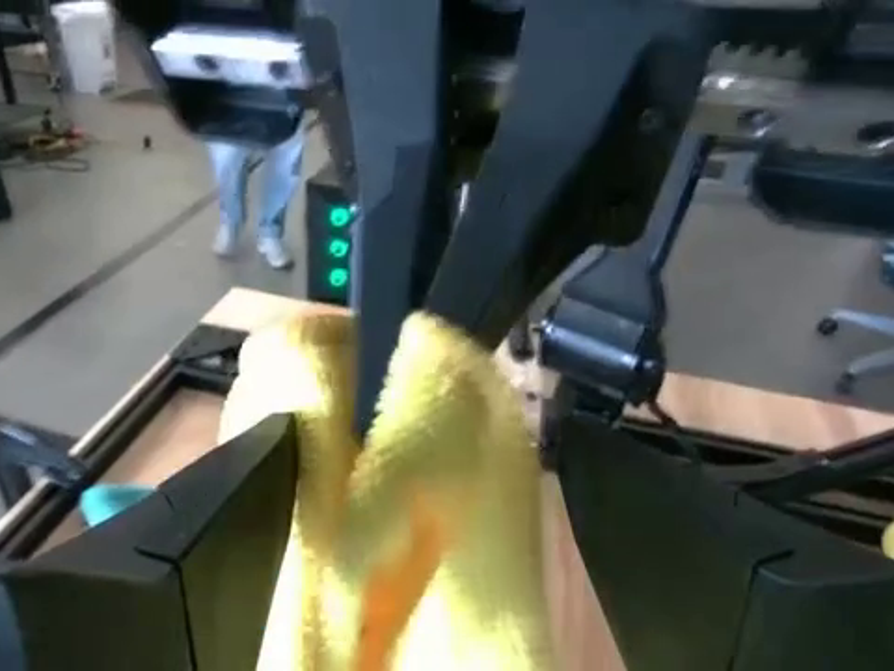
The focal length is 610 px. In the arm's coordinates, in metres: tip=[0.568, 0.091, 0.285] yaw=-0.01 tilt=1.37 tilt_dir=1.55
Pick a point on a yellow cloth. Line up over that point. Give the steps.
Yellow cloth: at (410, 569)
Going straight down, the gripper lands at: (436, 446)
Gap right in the image ≈ -0.005 m
Gap up in the image ≈ -0.021 m
Image right, in the arm's axes = (cos(yaw), sin(yaw)) = (cos(-0.01), sin(-0.01)) = (1.000, -0.010)
Image up, in the arm's axes = (-sin(yaw), cos(yaw)) = (0.010, 1.000)
Move = gap right · image right + gap up · image up = -0.005 · (1.000, -0.010) + (-0.021) · (0.010, 1.000) = (-0.005, -0.021) m
New position = tip + move = (0.568, 0.091) + (-0.005, -0.021) = (0.563, 0.070) m
Length of the move = √((-0.005)² + (-0.021)²) = 0.022 m
Lined up to begin with (within 0.02 m)? 0.022 ≥ 0.02, so no
